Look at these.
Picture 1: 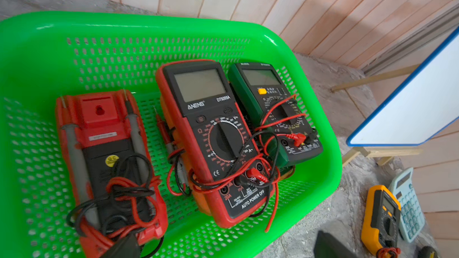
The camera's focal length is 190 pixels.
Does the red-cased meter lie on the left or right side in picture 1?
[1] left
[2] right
[1]
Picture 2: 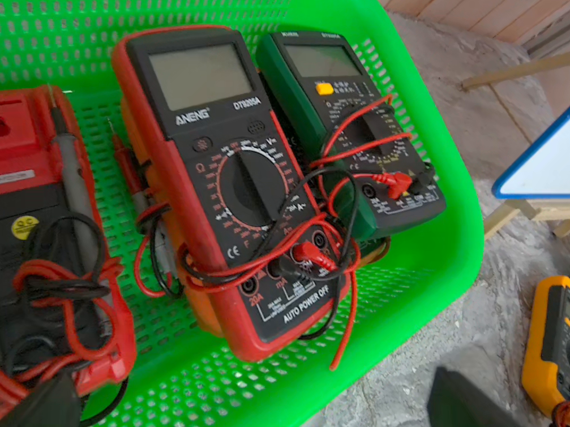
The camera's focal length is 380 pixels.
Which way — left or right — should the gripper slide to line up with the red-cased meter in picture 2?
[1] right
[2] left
[2]
